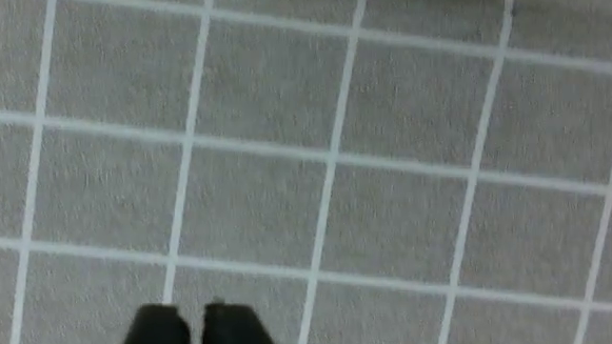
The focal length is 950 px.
I want to know how far the surface at x=338, y=169 is from the surface at x=14, y=219.
a) 4.3 inches b) 2.7 inches
a) 4.3 inches
Where along the depth axis is the surface at x=196, y=16, counting from the camera?
a) 39.5 inches b) 12.0 inches c) 6.7 inches d) 21.8 inches
b) 12.0 inches
i need the depth for the surface at x=287, y=119
a) 8.4 inches b) 19.0 inches c) 12.6 inches d) 28.5 inches
c) 12.6 inches
Camera-to-surface at x=359, y=240 range?
a) 13.2 inches b) 28.9 inches
a) 13.2 inches
What's the depth to the surface at x=14, y=219?
a) 12.0 inches b) 23.5 inches
a) 12.0 inches
Tell me how far into the scene the surface at x=359, y=85 sits, measured from the camera.
a) 12.7 inches b) 6.5 inches c) 24.9 inches
a) 12.7 inches
What's the z-distance of the surface at x=80, y=166 from the camera?
a) 7.8 inches b) 12.1 inches c) 5.1 inches
b) 12.1 inches
